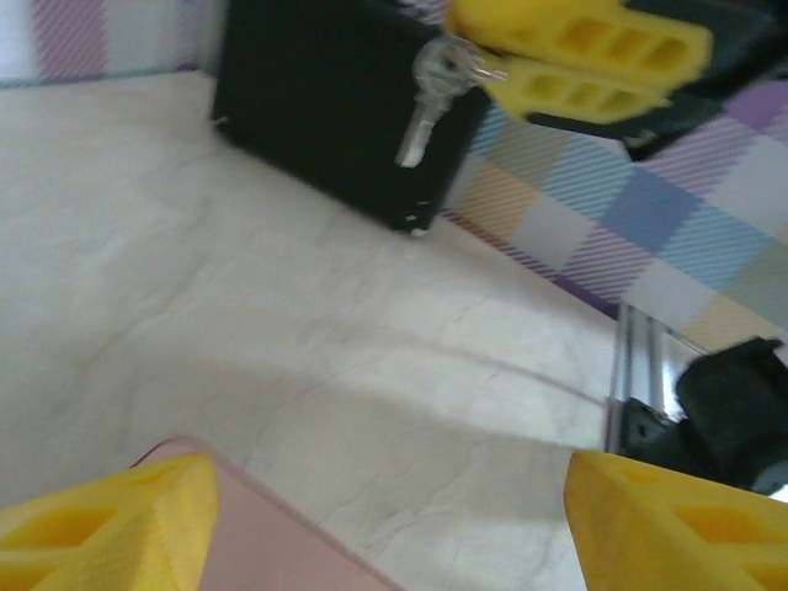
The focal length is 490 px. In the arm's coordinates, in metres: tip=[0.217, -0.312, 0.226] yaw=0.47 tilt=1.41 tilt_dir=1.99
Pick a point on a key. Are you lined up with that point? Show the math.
Key: at (441, 80)
Where the gripper would land if lowered vertically: below the image
Gap right in the image: about -0.007 m
Gap up in the image: about 0.074 m
Image right, in the arm's axes = (cos(yaw), sin(yaw)) = (cos(0.47), sin(0.47)) = (0.892, 0.453)
Image up, in the arm's axes = (-sin(yaw), cos(yaw)) = (-0.453, 0.892)
Move = gap right * image right + gap up * image up = -0.007 * (0.892, 0.453) + 0.074 * (-0.453, 0.892) = (-0.040, 0.063) m
Goal = tip + move = (0.217, -0.312) + (-0.040, 0.063) = (0.177, -0.249) m
Length of the move = sqrt((-0.040)^2 + 0.063^2) = 0.075 m
Lined up (within 0.02 m)? 0.075 >= 0.02, so no
